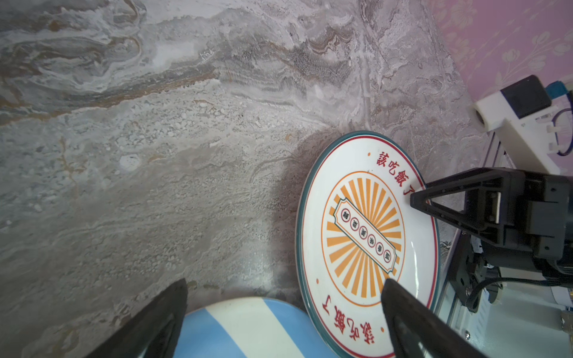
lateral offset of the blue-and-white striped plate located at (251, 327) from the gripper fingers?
2.2 cm to the left
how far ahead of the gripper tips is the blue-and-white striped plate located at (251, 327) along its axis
1.9 cm
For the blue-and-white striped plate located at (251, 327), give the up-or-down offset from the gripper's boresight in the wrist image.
6.3 cm down
